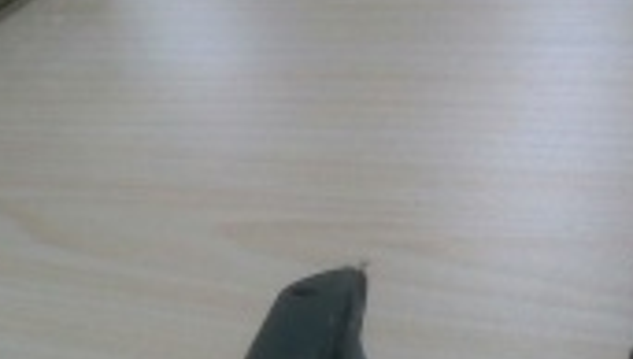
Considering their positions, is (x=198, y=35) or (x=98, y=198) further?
(x=198, y=35)

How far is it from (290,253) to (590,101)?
0.12 metres

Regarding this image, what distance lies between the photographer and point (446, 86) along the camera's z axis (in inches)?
11.44

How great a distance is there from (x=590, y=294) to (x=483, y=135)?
0.274ft

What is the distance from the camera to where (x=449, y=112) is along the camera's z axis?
0.28 m

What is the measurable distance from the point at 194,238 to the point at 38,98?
13.0 centimetres

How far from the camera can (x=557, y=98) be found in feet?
0.89

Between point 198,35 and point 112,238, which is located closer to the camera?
point 112,238

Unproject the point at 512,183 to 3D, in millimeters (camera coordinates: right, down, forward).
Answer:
(58, 1, 234)

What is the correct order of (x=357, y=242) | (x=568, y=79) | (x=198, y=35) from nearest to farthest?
(x=357, y=242) → (x=568, y=79) → (x=198, y=35)

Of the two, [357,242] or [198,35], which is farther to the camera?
[198,35]

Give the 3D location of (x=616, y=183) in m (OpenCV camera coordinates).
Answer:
(0.087, 0.001, 0.225)

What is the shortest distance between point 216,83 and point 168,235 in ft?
0.32

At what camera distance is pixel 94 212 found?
10.10 inches

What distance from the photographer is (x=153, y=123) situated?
300mm

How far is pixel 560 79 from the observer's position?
283 millimetres

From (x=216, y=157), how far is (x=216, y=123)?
0.02m

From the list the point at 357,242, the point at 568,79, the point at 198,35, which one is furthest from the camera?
the point at 198,35

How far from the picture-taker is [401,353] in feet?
0.60

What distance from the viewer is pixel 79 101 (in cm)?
32.5

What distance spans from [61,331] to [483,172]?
0.13 metres

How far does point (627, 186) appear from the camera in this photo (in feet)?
0.73

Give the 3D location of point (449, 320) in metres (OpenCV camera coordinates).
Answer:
(0.032, 0.034, 0.189)
